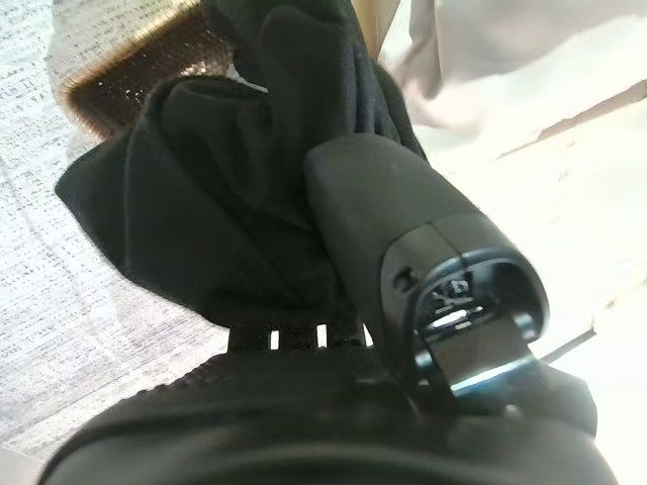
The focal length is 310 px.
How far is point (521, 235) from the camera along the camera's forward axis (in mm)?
1451

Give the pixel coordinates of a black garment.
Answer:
(203, 182)

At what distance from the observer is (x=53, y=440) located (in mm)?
989

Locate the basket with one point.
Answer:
[131, 66]

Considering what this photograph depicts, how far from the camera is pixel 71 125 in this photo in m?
0.592
